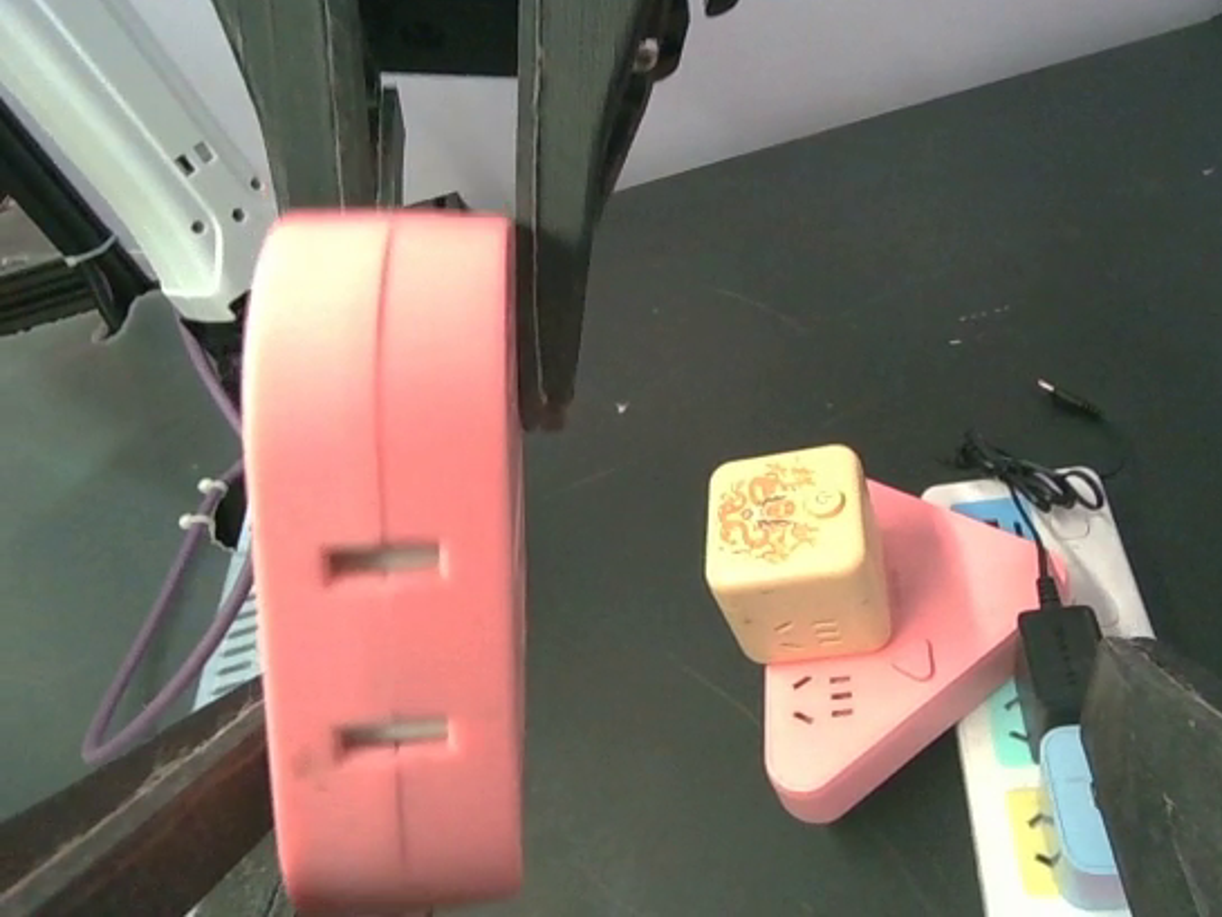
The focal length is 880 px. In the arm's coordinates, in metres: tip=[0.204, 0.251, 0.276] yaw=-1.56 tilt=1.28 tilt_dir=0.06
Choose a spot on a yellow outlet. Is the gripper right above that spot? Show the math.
Yellow outlet: at (1034, 839)
Spot straight below the gripper: below the picture
Offset right in the picture: about 0.062 m
Offset up in the picture: about 0.063 m
Picture right, in the arm's axes = (cos(yaw), sin(yaw)) = (cos(-1.56), sin(-1.56)) = (0.011, -1.000)
Picture up, in the arm's axes = (-sin(yaw), cos(yaw)) = (1.000, 0.011)
Move = offset right * picture right + offset up * picture up = 0.062 * (0.011, -1.000) + 0.063 * (1.000, 0.011) = (0.064, -0.061) m
Target = tip + move = (0.204, 0.251) + (0.064, -0.061) = (0.268, 0.190) m
Distance to move = sqrt(0.064^2 + (-0.061)^2) = 0.088 m
Lined up (within 0.02 m)? 0.088 >= 0.02, so no
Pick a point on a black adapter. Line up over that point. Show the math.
Black adapter: at (1059, 637)
Spot straight below the gripper: below the picture
Offset right in the picture: about 0.078 m
Offset up in the picture: about 0.109 m
Picture right, in the arm's axes = (cos(yaw), sin(yaw)) = (cos(-1.56), sin(-1.56)) = (0.011, -1.000)
Picture up, in the arm's axes = (-sin(yaw), cos(yaw)) = (1.000, 0.011)
Move = offset right * picture right + offset up * picture up = 0.078 * (0.011, -1.000) + 0.109 * (1.000, 0.011) = (0.110, -0.077) m
Target = tip + move = (0.204, 0.251) + (0.110, -0.077) = (0.314, 0.174) m
Distance to move = sqrt(0.110^2 + (-0.077)^2) = 0.134 m
Lined up to begin with (within 0.02 m)? 0.134 >= 0.02, so no
